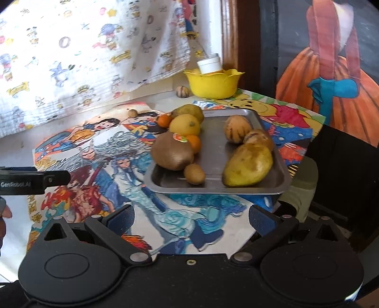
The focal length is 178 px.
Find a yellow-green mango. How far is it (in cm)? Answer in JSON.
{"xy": [248, 165], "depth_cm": 20.4}
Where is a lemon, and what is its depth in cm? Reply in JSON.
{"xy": [184, 125], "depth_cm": 30.5}
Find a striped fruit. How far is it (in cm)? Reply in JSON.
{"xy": [182, 91], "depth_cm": 61.9}
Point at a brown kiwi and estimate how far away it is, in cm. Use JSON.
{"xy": [171, 152], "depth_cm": 24.5}
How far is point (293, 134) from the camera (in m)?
0.332
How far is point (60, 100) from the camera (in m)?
0.344
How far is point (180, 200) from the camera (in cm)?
21.6
